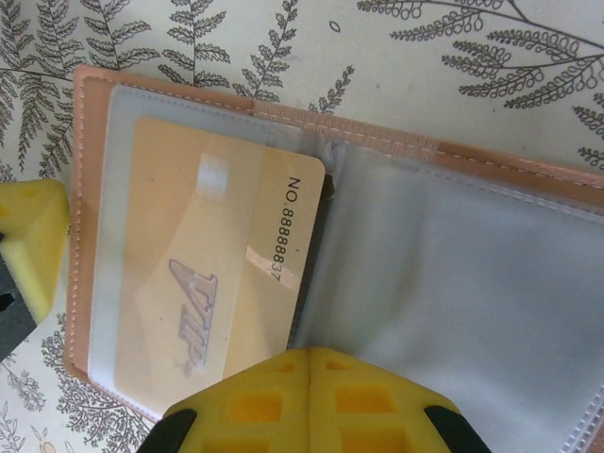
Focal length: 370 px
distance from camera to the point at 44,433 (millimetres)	155
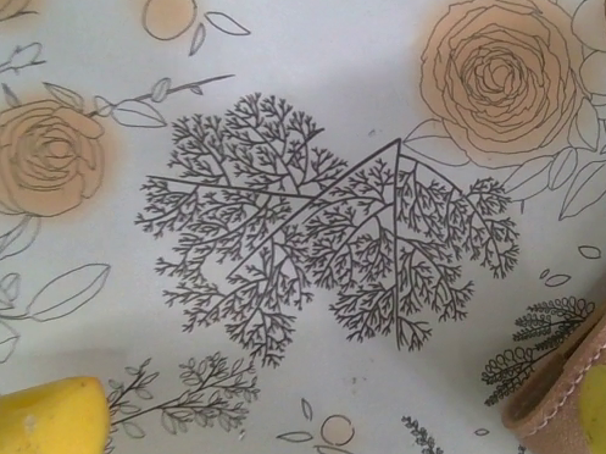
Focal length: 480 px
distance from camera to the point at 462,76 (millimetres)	108
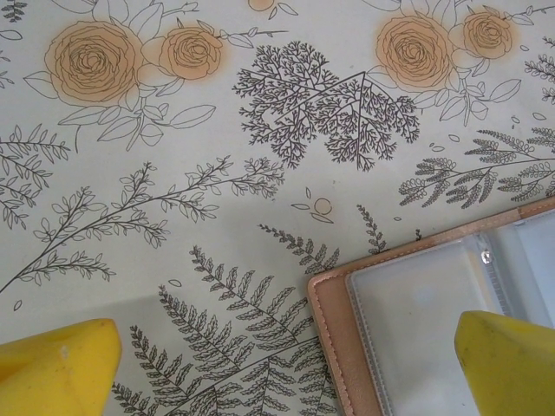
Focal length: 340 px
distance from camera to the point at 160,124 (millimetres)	144
